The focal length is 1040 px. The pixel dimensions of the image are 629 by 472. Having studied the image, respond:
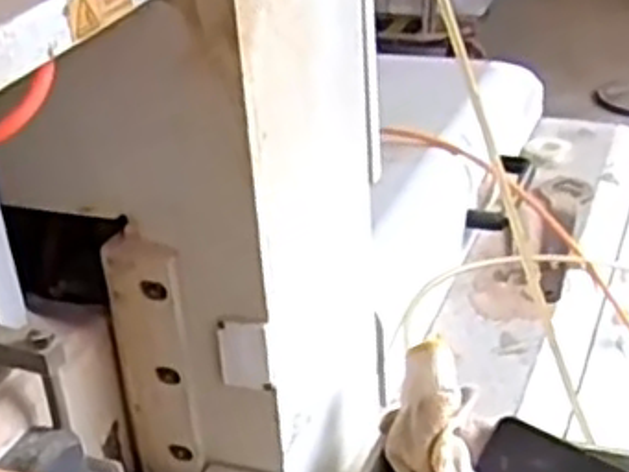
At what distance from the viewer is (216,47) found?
0.719m

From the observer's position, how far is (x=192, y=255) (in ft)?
2.611

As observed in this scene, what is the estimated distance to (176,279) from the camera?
31.71 inches

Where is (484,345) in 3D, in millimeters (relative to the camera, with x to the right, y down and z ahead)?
(201, 130, 1221)

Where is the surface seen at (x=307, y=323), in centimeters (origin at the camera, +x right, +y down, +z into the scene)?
(-0.6, 7.6, 89.0)

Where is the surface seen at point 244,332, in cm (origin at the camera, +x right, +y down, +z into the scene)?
(-5.5, 7.6, 80.8)

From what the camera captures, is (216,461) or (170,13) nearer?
(170,13)

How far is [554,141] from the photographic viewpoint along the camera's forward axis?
1.806 m

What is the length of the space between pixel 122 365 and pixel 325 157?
0.816 feet

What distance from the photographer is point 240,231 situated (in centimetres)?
77.2

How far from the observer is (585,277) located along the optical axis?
139.6 centimetres

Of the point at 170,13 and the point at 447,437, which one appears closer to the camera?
the point at 170,13

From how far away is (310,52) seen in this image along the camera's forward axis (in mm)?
832

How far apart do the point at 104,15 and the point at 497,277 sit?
847mm

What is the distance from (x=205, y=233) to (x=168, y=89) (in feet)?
0.361

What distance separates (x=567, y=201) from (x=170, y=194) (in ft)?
3.027

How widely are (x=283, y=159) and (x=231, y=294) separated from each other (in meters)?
0.111

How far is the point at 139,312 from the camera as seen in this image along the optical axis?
822mm

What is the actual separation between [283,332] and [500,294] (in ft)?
1.897

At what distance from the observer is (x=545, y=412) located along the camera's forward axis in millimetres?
1240
